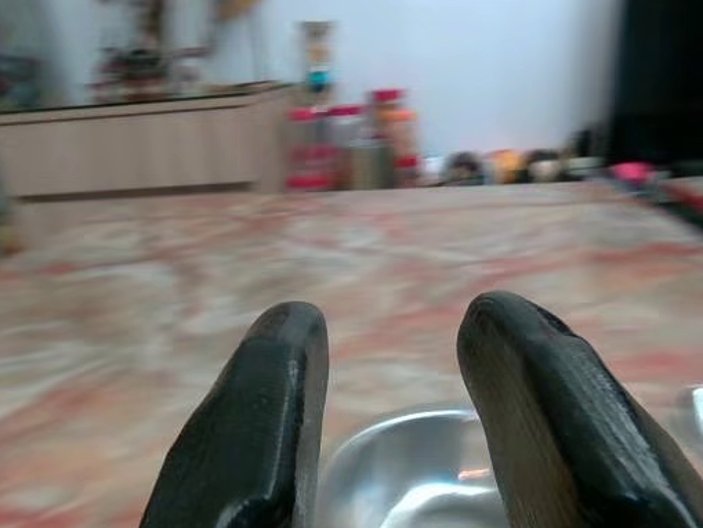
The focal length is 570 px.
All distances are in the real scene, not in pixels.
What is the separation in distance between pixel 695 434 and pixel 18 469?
0.40 m

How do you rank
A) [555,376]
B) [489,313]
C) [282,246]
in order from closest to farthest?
[555,376] → [489,313] → [282,246]

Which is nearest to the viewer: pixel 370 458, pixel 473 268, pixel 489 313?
pixel 489 313

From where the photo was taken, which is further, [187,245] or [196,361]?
[187,245]

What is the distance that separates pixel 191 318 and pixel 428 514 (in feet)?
1.06

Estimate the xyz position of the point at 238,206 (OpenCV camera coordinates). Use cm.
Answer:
(-18.7, -9.4, 93.3)

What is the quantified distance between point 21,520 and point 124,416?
9.4cm

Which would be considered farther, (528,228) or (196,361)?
(528,228)

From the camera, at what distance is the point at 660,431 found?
6.4 centimetres

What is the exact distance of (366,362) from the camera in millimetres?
426

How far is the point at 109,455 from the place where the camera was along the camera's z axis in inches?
13.41

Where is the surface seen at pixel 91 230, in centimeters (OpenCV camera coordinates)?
(-39.9, -5.2, 86.5)

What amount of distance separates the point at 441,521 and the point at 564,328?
211 mm

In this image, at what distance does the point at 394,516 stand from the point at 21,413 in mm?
287

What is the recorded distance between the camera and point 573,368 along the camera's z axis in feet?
0.23

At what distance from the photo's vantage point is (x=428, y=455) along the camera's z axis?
0.28m

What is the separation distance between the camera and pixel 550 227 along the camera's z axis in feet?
2.50

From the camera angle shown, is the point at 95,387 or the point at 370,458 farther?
the point at 95,387

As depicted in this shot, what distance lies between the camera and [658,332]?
0.44m

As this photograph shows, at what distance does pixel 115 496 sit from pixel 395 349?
0.23m

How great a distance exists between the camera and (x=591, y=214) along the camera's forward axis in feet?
2.63

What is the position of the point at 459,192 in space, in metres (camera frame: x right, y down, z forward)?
(0.178, -0.117, 0.932)

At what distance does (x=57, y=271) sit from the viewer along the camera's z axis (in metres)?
0.74
